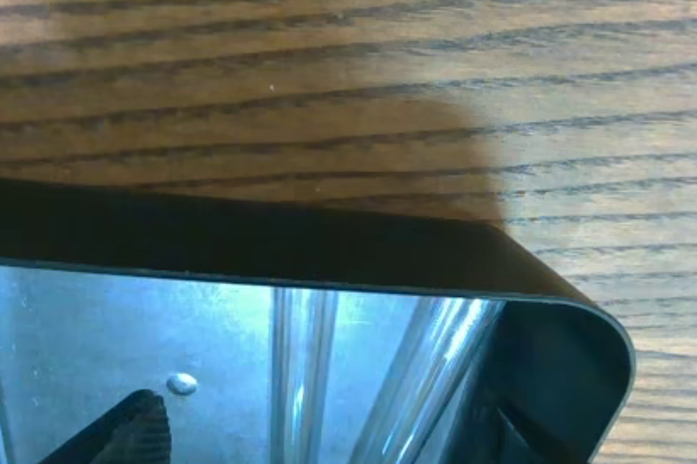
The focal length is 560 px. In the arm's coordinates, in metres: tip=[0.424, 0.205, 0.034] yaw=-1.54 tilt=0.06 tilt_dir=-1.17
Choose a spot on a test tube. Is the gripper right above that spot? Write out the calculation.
Test tube: pixel (451, 323)
Going straight down, the gripper lands at: (313, 303)
Gap right in the picture ≈ 0.035 m
Gap up in the picture ≈ -0.006 m
Picture right, in the arm's axes = (cos(yaw), sin(yaw)) = (cos(-1.54), sin(-1.54)) = (0.031, -1.000)
Picture up, in the arm's axes = (-sin(yaw), cos(yaw)) = (1.000, 0.031)
Move = gap right × picture right + gap up × picture up = 0.035 × (0.031, -1.000) + (-0.006) × (1.000, 0.031) = (-0.005, -0.035) m
New position = tip + move = (0.424, 0.205) + (-0.005, -0.035) = (0.419, 0.170) m
Distance to move = √((-0.005)² + (-0.035)²) = 0.035 m
Lined up (within 0.02 m)? 0.035 ≥ 0.02, so no
